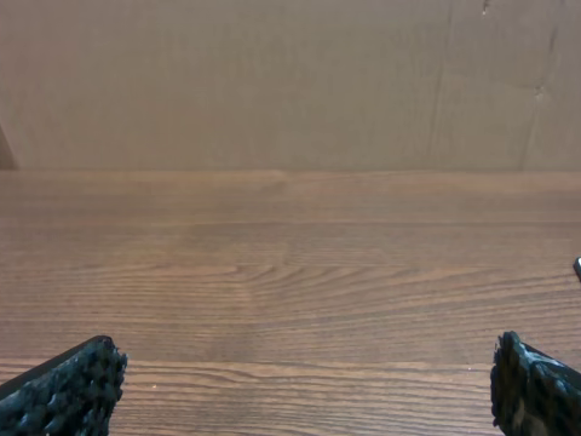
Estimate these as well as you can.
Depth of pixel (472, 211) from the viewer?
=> 48.7 cm
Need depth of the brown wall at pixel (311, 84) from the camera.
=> 56.4 cm
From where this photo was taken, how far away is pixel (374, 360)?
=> 29.6 cm
